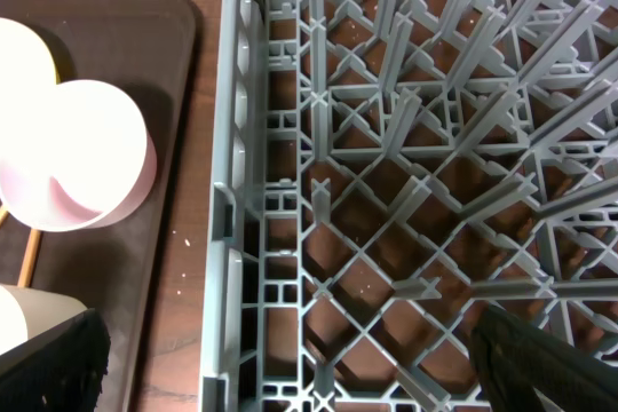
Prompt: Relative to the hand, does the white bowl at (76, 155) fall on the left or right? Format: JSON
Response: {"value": "left"}

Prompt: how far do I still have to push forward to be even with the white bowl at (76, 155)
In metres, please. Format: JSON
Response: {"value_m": 0.229}

